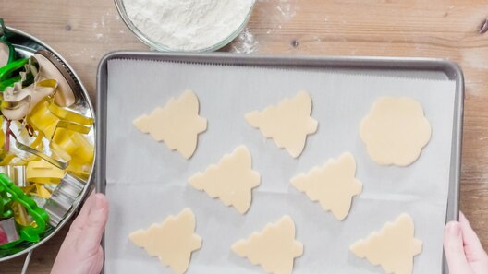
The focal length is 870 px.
Query: Camera distance of the white parchment paper?
Result: 1048 mm
Query: What's the straight distance from the christmas tree shaped cookie dough at (286, 123) over to the white parchment paper at (275, 197)?
Result: 91 mm
Query: Estimate how far from the lens the cloud shaped cookie dough at (395, 131) is.
Result: 1037 mm
Query: Roughly how far is the cloud shaped cookie dough at (395, 131) from the baking sheet rim at (276, 62) in the actual scene?
Result: 163 mm
Query: What is the distance between pixel (261, 188) and pixel (64, 162), measured point to point?
Result: 238 mm
Query: Between pixel (426, 177) and pixel (468, 259), what's the distance?
Result: 108 mm
